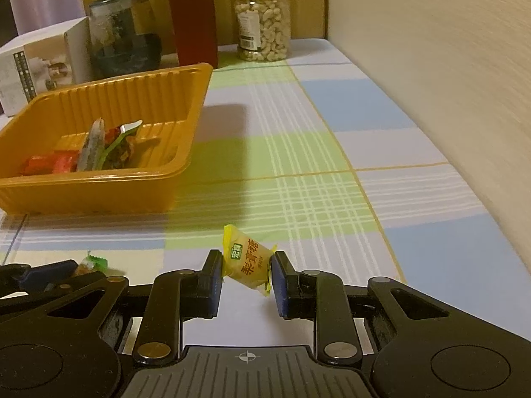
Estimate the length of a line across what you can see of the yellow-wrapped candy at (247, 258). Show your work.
Actual size ≈ 2.0 cm
Endpoints: (237, 280), (255, 241)
Size in pixels = sqrt((255 - 237)^2 + (280 - 241)^2) = 43 px
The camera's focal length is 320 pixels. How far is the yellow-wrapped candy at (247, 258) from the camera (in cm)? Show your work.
Distance = focal length * actual size / size in pixels = 320 * 2.0 / 43 = 14.9 cm
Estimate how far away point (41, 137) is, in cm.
37.3
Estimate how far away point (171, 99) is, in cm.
38.0
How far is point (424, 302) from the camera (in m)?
0.07
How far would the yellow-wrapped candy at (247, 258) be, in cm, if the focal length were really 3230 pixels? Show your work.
Distance = focal length * actual size / size in pixels = 3230 * 2.0 / 43 = 150.2 cm
